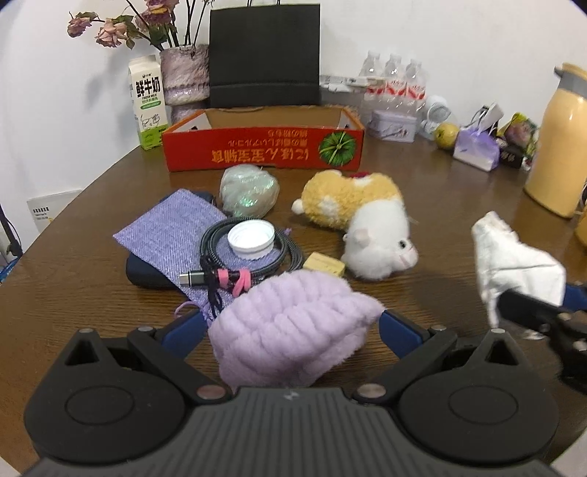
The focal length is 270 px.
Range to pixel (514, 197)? I'd say 39.2cm.
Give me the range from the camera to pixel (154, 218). About 23.8cm from the camera.
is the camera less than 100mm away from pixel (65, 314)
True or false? False
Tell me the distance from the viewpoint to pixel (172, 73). It's 50.3cm away.
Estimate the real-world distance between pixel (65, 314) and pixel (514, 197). 69.3cm
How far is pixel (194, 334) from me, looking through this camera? Roughly 12.2cm from the viewpoint.
